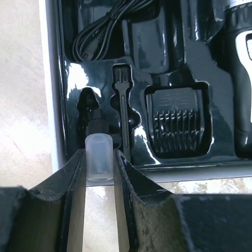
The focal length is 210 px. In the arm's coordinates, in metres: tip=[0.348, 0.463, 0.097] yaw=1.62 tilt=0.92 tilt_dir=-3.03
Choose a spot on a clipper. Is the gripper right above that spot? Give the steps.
Clipper: pixel (250, 94)
Going straight down, the gripper lands at: (100, 153)
Offset right in the image ≈ 0.121 m
Offset up in the image ≈ 0.047 m
Image right, in the arm's axes = (cos(yaw), sin(yaw)) = (cos(1.62), sin(1.62)) = (-0.049, 0.999)
Image up, in the arm's axes = (-sin(yaw), cos(yaw)) = (-0.999, -0.049)
Move = offset right × image right + offset up × image up = 0.121 × (-0.049, 0.999) + 0.047 × (-0.999, -0.049) = (-0.053, 0.119) m
Goal = tip + move = (0.348, 0.463) + (-0.053, 0.119) = (0.295, 0.582) m
Length of the move = √((-0.053)² + 0.119²) = 0.130 m
Lined up (within 0.02 m)? 0.130 ≥ 0.02, so no
